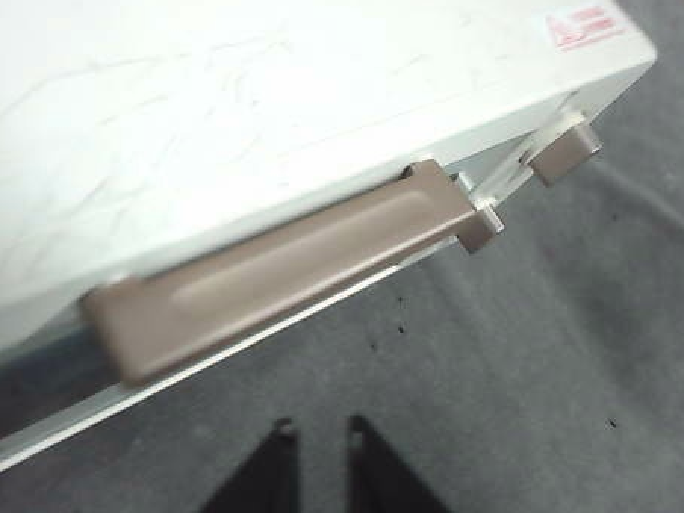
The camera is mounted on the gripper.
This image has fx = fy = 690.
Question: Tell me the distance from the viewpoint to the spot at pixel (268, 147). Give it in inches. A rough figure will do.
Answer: 8 in

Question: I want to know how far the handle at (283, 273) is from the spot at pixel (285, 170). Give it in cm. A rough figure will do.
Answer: 3 cm

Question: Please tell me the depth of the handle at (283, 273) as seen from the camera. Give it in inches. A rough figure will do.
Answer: 8 in

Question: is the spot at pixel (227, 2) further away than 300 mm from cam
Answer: no

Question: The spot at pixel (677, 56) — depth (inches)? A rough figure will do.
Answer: 30 in

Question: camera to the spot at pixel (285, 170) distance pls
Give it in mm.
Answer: 205 mm

